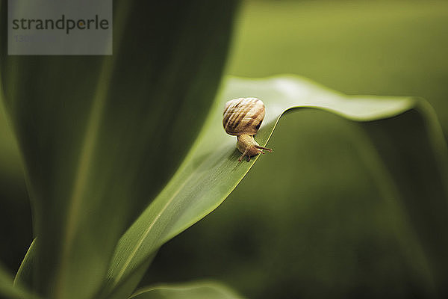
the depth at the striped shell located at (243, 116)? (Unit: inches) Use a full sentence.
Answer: The range from the camera to the striped shell located at (243, 116) is 9.8 in.
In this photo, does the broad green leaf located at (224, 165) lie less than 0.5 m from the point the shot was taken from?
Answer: yes
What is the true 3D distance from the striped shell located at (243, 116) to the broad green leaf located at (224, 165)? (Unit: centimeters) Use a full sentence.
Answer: The estimated distance from the broad green leaf located at (224, 165) to the striped shell located at (243, 116) is 2.5 cm.
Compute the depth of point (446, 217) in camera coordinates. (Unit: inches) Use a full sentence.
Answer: The range from the camera to point (446, 217) is 13.2 in.
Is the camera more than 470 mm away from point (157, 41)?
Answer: no
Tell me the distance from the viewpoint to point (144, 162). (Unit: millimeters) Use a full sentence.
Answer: From the viewpoint of this photo, point (144, 162) is 227 mm away.
